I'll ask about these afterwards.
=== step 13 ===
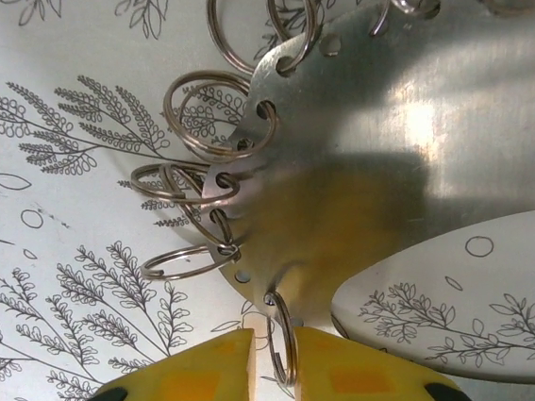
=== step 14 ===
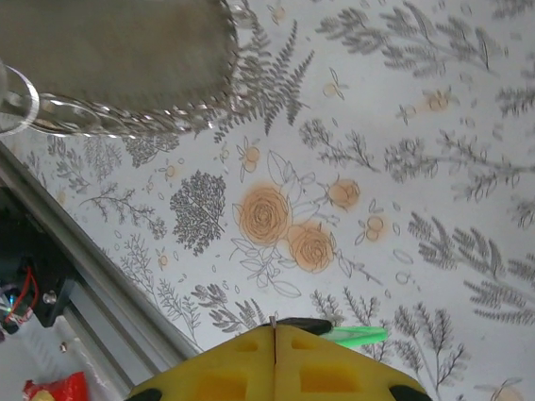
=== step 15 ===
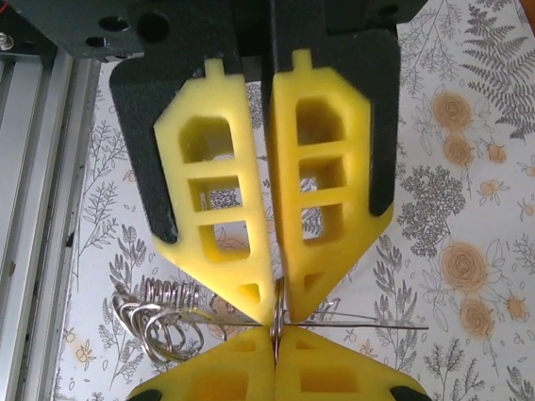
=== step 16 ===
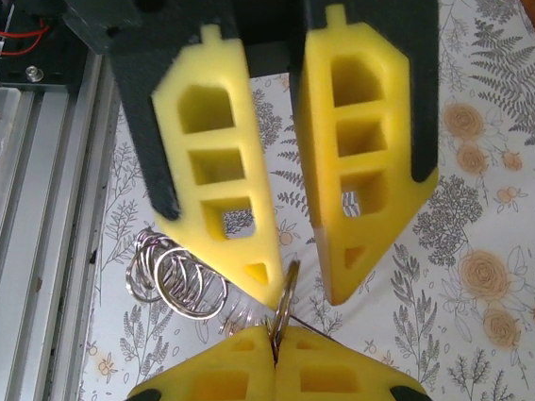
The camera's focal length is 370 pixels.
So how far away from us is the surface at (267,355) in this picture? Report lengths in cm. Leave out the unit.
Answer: 7.4
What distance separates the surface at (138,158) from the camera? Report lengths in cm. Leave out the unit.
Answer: 7.7
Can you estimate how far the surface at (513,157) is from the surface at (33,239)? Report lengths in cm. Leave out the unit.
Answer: 42.1
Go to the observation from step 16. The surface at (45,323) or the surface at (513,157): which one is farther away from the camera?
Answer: surface at (513,157)
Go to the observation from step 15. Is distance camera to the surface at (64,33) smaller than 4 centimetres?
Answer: No.
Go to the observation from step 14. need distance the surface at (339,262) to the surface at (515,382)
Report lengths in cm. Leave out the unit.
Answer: 9.9
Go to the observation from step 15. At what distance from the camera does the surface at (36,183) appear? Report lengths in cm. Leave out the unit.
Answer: 28.2
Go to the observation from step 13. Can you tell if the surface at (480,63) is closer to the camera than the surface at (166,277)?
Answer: Yes.
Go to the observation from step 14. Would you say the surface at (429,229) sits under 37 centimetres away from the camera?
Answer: Yes.
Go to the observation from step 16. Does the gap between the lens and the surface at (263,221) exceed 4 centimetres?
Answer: Yes.
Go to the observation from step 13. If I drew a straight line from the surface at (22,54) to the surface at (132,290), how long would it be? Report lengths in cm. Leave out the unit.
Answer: 6.6
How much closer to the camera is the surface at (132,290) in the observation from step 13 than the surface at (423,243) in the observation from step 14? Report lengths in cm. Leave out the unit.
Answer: 8.6
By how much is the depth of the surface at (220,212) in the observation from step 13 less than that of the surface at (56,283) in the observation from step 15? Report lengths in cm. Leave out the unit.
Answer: 17.8
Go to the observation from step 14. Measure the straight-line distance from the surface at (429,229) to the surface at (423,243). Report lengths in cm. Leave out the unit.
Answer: 0.9
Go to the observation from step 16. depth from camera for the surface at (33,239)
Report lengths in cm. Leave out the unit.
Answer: 28.4
